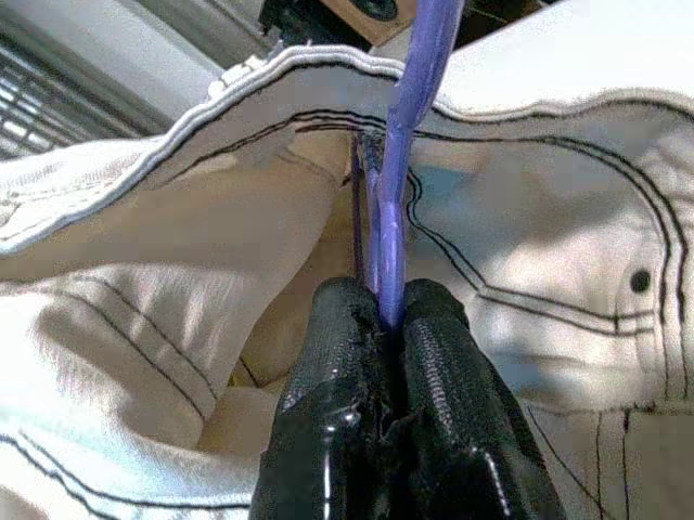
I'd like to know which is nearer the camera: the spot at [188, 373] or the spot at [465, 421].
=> The spot at [465, 421]
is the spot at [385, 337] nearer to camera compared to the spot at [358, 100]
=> Yes
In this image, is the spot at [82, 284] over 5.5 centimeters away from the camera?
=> Yes
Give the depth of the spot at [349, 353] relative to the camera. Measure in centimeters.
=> ~6.5 centimeters
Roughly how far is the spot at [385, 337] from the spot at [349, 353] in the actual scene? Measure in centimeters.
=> ~1.1 centimeters
